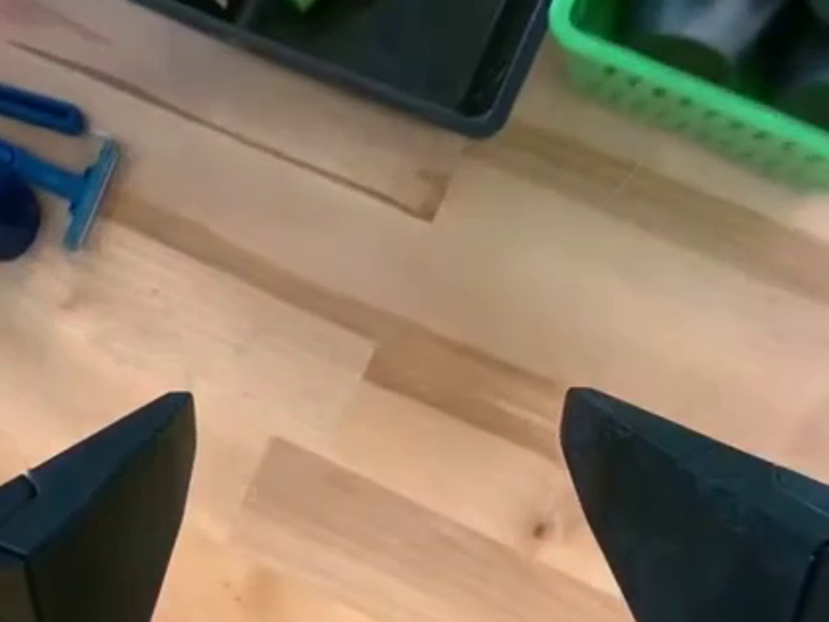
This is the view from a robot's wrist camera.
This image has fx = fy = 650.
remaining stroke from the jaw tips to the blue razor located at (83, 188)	5.0 inches
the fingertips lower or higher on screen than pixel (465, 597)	higher
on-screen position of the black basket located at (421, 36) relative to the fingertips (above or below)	above
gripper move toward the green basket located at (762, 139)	3.9 inches right; 1.6 inches up; 2.9 inches forward
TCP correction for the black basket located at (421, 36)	0.7 inches right; 2.7 inches up
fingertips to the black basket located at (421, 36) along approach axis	5.4 inches
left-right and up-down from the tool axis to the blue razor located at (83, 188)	3.8 inches left; 0.8 inches up
